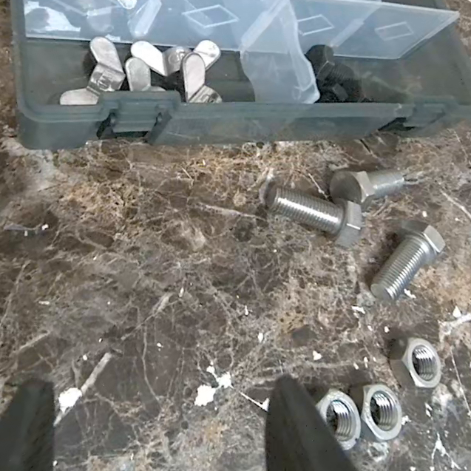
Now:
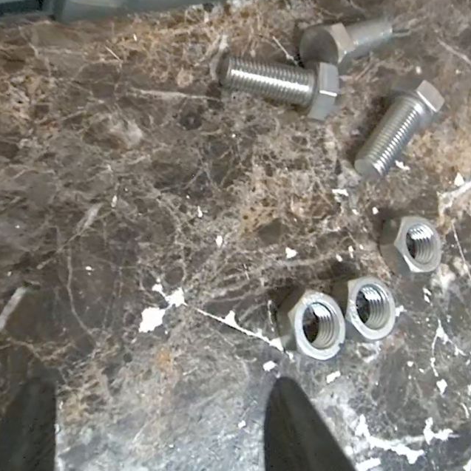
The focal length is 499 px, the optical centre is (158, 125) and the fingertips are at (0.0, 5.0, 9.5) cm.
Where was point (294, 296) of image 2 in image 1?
[319, 393]
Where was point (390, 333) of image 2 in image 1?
[397, 438]
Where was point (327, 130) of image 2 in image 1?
[349, 255]
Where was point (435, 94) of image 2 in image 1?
[437, 236]
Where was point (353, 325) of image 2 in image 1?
[366, 425]
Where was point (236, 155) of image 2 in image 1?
[277, 267]
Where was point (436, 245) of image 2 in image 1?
[437, 366]
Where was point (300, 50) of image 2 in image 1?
[330, 187]
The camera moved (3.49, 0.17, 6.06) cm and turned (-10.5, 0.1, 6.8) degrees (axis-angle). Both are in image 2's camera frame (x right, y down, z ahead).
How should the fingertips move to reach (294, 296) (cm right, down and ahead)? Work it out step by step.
Match in image 1: (319, 393)
Lens distortion: small
Corrected for the turn = (319, 393) rotated by (10.5, -0.1, -6.8) degrees = (330, 266)
Disparity in x = 330 − 294 = 36 px
Pixels from centre = 330 − 158 = 172 px
Depth = (focal length × move right − pixels from centre × move ahead) / disparity = (499 × 3.49 − 172 × 6.06) / 36 = (1741.51 − 1042.32) / 36 = 699.19 / 36 = 19.4 cm
Right of the camera ≈ 5.3 cm
Down from the camera ≈ 6.2 cm
Offset = (right, down, depth) − fingertips = (5.3, 6.2, 19.4) − (0.0, 5.0, 9.5) = (5.3, 1.2, 9.9) cm
Between the fingers? no
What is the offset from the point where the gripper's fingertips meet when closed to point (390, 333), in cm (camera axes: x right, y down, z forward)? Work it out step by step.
Match in image 1: (397, 438)
Lens distortion: small, but non-square pixels can throw off triangulation
Depth ≈ 21.9 cm
Right of the camera ≈ 10.2 cm
Down from the camera ≈ 8.6 cm
Offset = (right, down, depth) − fingertips = (10.2, 8.6, 21.9) − (0.0, 5.0, 9.5) = (10.2, 3.6, 12.4) cm
Between the fingers? no
